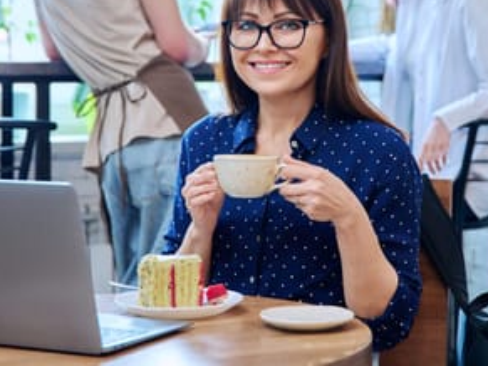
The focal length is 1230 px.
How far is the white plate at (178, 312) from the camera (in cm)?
163.3
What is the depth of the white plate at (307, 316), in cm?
158.5
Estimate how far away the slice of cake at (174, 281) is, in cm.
166.0
